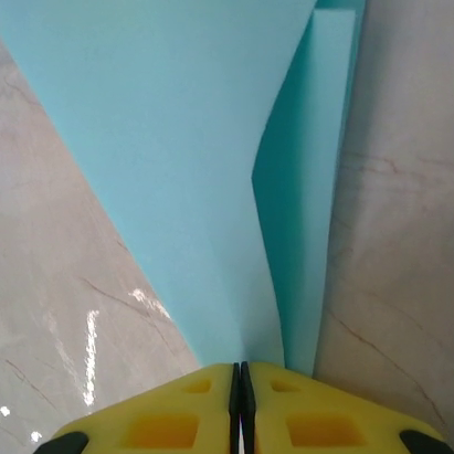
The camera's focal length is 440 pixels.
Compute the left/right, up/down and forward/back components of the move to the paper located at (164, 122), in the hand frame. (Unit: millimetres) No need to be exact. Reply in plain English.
Travel 16 mm to the left, 52 mm up and 20 mm forward.
